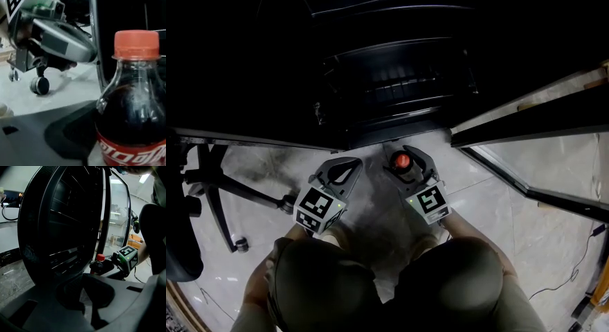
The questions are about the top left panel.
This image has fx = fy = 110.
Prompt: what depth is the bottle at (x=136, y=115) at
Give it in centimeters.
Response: Roughly 7.9 centimeters.

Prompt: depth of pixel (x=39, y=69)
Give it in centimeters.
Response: Roughly 41.6 centimeters.

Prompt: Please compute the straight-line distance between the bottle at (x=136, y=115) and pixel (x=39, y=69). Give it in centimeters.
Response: Roughly 39.6 centimeters.

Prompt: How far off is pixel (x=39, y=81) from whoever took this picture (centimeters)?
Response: Roughly 42.1 centimeters.

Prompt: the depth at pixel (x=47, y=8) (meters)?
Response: Roughly 0.180 meters.

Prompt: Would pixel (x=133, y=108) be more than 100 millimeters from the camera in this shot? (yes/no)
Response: No.

